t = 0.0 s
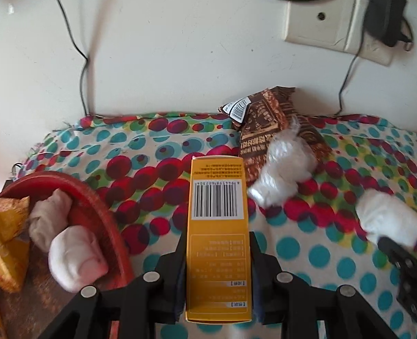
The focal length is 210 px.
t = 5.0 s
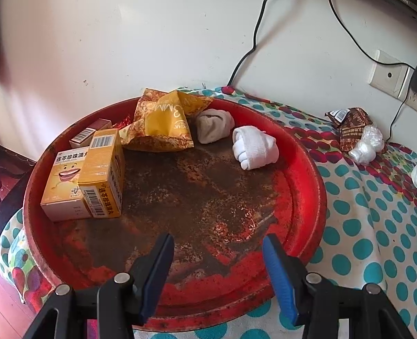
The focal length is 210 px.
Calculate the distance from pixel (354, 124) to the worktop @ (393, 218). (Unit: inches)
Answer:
~7.7 inches
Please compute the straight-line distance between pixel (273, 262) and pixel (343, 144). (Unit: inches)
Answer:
roughly 12.9 inches
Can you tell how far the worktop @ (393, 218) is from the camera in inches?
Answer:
Roughly 8.2 inches.
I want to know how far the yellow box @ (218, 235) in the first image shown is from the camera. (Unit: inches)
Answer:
3.8 inches, roughly.
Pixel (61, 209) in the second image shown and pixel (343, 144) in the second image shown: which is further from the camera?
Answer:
pixel (343, 144) in the second image shown
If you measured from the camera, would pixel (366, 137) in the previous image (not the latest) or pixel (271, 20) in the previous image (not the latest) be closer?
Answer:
Going with pixel (271, 20) in the previous image (not the latest).
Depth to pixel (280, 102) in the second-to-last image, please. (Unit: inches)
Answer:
8.4 inches from the camera.
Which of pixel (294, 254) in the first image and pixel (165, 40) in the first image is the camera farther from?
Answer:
It would be pixel (165, 40) in the first image.
